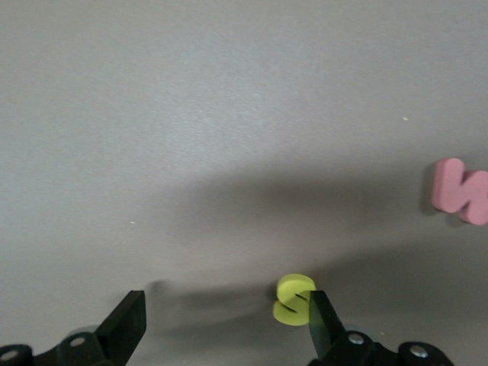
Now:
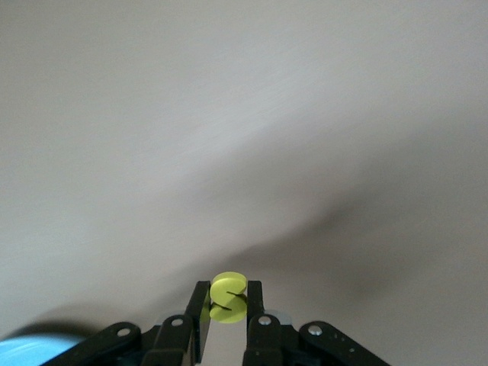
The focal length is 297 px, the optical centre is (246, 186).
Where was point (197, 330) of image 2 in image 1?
on the gripper
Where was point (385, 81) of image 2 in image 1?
[119, 28]
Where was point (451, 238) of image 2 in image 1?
[169, 249]
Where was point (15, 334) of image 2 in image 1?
out of view
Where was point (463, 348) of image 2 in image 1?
out of view
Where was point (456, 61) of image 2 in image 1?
[207, 23]
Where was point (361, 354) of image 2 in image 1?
on the gripper
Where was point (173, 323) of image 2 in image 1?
on the gripper
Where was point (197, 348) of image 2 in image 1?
on the gripper
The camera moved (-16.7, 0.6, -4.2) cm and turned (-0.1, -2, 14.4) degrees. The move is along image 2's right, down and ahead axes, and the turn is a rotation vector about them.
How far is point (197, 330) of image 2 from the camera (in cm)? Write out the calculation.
Same point in image 1: it moves with the camera, so can't triangulate
Depth by eye ≈ 12.7 cm
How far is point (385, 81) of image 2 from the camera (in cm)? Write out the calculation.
Same point in image 1: (119, 28)
Lens distortion: small
With the camera's turn undone = (119, 28) rotated by (0.1, 2, -14.4) degrees = (96, 65)
Disparity in x = 96 - 385 = -289 px
Pixels from centre = 96 - 246 = -150 px
Depth = (focal length × move right - pixels from centre × move ahead) / disparity = (297 × (-16.7) - (-150) × (-4.2)) / (-289) = (-4959.9 - 630) / (-289) = -5589.9 / (-289) = 19.3 cm
